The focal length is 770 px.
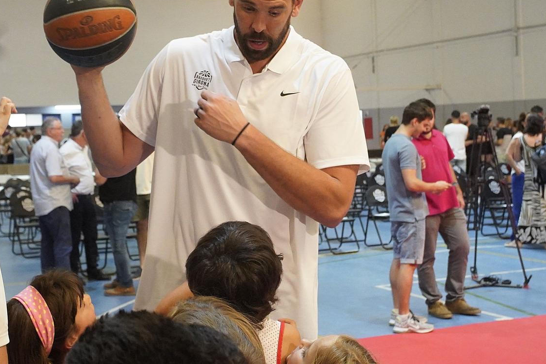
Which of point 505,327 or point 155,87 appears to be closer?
point 155,87

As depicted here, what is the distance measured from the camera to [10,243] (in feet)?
39.7

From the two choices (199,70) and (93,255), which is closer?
(199,70)

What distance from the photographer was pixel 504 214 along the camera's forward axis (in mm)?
12983

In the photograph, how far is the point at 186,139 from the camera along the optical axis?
207 cm

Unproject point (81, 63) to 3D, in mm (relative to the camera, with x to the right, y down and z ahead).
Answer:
(-498, -308, 1970)

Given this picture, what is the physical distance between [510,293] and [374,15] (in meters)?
17.7

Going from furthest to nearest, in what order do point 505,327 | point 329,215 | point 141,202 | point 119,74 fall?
point 119,74 > point 141,202 > point 505,327 > point 329,215

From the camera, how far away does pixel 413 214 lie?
623cm

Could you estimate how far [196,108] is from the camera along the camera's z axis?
1.90m

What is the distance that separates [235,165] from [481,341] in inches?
164

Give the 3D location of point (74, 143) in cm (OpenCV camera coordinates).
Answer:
(-221, -43, 845)

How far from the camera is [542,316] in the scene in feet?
21.1

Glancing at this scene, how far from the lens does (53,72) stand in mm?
22535

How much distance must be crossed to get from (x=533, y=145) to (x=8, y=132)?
1545cm

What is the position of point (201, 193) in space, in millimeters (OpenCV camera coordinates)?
(-192, 30, 2055)

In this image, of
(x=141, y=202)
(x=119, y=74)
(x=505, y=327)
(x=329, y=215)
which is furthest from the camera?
(x=119, y=74)

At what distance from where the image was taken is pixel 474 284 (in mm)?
7909

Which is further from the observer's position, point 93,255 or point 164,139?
point 93,255

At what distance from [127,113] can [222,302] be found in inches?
24.1

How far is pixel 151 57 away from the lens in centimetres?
2560

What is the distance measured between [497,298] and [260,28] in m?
5.90

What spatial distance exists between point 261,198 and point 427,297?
508 centimetres
